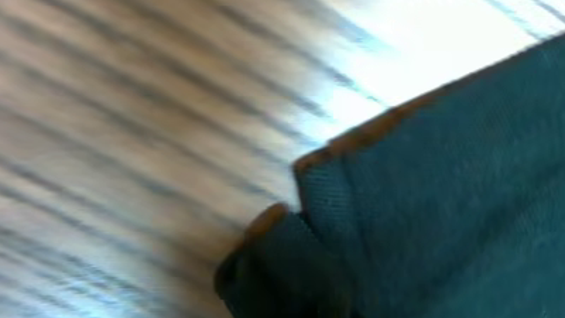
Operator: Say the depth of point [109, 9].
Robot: Approximately 8.5 cm.
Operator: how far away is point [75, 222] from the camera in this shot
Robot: The depth is 9.1 cm.
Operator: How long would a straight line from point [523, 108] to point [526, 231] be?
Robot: Looks like 2.8 cm.
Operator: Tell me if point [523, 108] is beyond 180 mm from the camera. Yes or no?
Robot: no
